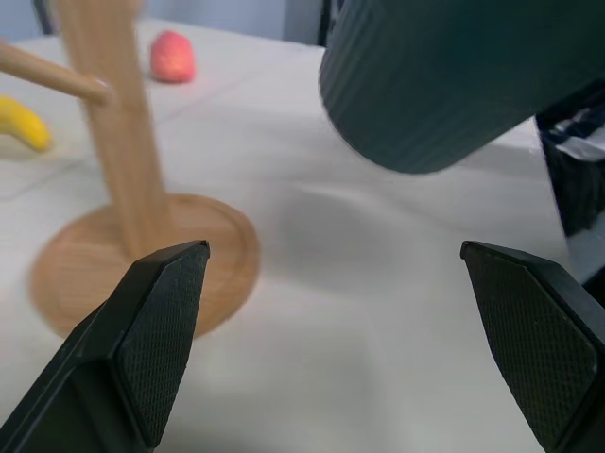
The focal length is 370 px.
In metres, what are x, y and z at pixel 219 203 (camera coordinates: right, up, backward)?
(-0.059, 0.018, -0.266)

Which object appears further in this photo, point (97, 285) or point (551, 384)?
point (97, 285)

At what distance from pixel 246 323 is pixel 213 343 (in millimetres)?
20

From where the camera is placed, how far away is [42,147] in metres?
0.325

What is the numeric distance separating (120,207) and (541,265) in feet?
0.607

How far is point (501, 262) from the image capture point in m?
0.079

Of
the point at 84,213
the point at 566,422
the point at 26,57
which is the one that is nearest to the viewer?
the point at 566,422

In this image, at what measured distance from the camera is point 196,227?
24.6 cm

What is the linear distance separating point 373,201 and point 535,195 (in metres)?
0.153

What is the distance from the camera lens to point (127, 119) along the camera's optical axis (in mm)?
169

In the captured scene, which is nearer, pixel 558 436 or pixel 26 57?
pixel 558 436

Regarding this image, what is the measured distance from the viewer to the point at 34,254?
0.233m

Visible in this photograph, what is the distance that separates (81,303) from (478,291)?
19.1 cm

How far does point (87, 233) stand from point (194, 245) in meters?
0.176

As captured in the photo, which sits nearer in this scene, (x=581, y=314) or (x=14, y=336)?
(x=581, y=314)

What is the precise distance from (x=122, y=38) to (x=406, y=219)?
0.215 metres

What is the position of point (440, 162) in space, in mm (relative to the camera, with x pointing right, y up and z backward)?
(64, 31, -173)

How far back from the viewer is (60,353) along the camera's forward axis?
0.058m

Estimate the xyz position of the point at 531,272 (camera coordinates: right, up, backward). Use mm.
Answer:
(45, -9, -72)

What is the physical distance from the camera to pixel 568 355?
62 millimetres

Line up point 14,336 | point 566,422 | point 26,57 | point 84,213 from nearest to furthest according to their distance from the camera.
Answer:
point 566,422 → point 26,57 → point 14,336 → point 84,213

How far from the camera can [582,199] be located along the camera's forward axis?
919mm

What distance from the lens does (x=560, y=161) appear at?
0.925m
